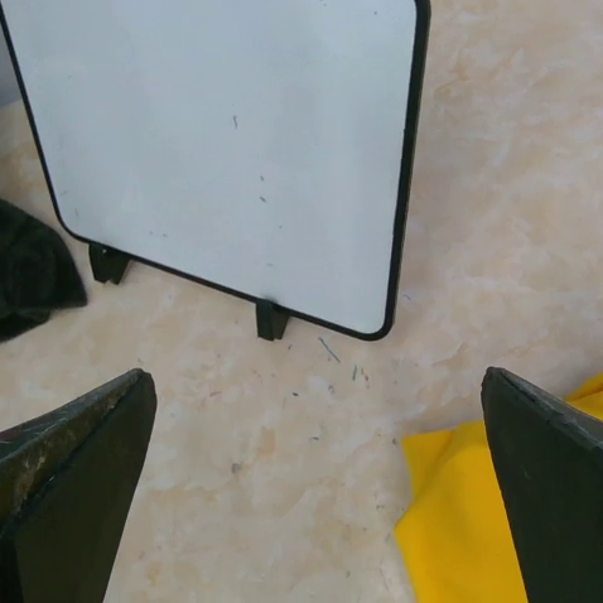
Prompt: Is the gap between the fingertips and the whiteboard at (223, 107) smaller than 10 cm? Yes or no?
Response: No.

